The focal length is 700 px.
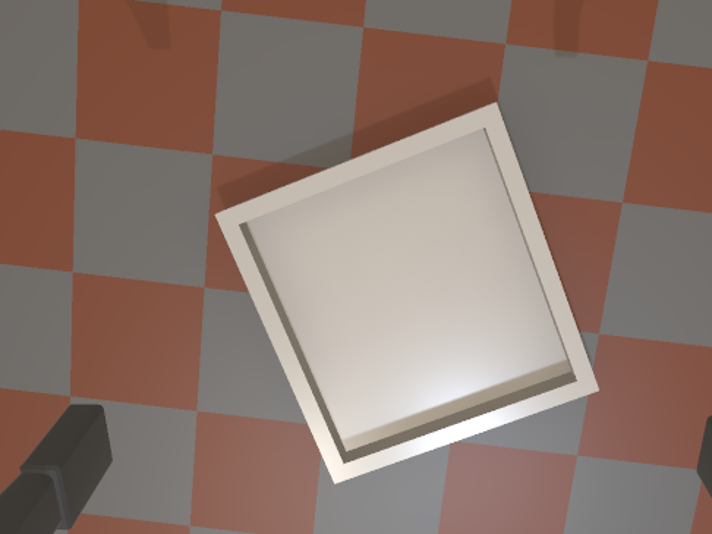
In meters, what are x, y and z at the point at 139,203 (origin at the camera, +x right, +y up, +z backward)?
(-0.071, 0.021, -0.237)

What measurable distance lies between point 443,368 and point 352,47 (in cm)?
10.9

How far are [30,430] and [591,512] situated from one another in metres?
0.201

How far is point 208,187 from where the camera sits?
0.234 meters

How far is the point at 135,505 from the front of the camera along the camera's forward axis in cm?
26.1

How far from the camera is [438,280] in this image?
23.1 centimetres

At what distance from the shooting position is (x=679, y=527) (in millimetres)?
245

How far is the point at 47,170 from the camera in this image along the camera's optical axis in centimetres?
23.8

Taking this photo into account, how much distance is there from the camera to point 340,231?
9.06 inches

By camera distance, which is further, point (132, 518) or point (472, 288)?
point (132, 518)

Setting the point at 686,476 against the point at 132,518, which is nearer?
the point at 686,476

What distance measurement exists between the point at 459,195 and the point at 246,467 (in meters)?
0.122

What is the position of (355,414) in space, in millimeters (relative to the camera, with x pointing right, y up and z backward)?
(0, -51, -243)

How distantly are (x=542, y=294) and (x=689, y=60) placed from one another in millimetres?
86

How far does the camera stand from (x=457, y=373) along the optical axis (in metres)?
0.237

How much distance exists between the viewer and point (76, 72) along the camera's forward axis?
0.230 meters
